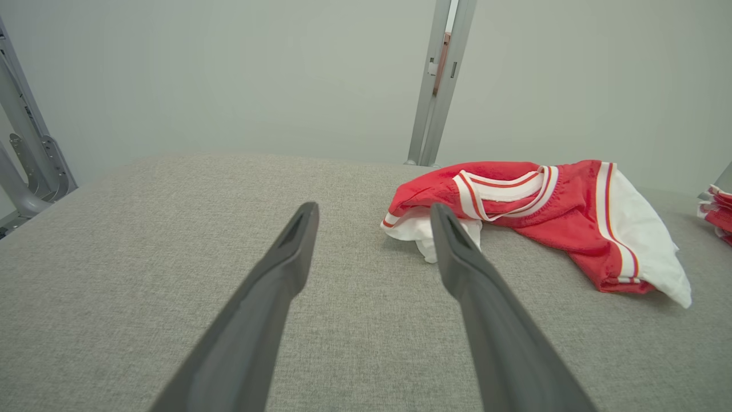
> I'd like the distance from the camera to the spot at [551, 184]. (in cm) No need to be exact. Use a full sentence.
From where the picture was taken, the spot at [551, 184] is about 30 centimeters away.
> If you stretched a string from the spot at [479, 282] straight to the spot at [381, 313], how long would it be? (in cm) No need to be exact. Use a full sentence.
The segment joining the spot at [479, 282] and the spot at [381, 313] has a length of 16 centimeters.
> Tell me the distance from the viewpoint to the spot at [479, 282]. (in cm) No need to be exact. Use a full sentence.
From where the picture was taken, the spot at [479, 282] is about 7 centimeters away.
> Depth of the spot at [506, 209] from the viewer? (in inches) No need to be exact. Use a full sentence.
In this image, the depth of the spot at [506, 209] is roughly 11 inches.
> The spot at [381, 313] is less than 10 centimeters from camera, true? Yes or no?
No.
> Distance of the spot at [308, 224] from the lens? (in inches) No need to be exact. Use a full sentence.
The spot at [308, 224] lies at roughly 4 inches from the camera.
